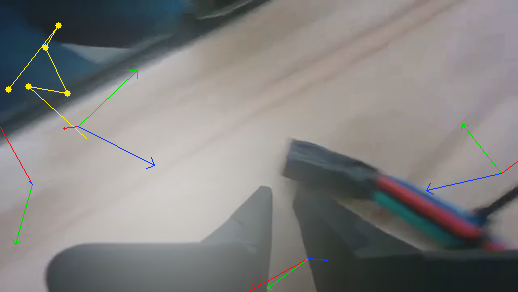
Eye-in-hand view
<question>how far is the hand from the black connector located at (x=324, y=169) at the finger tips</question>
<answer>0.7in.</answer>
